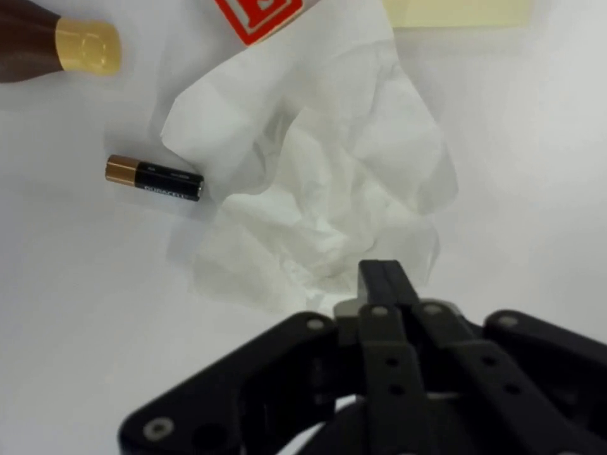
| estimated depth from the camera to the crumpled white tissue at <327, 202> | 0.224 m |
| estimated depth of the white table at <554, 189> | 0.242 m |
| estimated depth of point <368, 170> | 0.224 m |
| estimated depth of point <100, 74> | 0.224 m |
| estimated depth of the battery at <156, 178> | 0.229 m |
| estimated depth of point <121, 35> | 0.220 m |
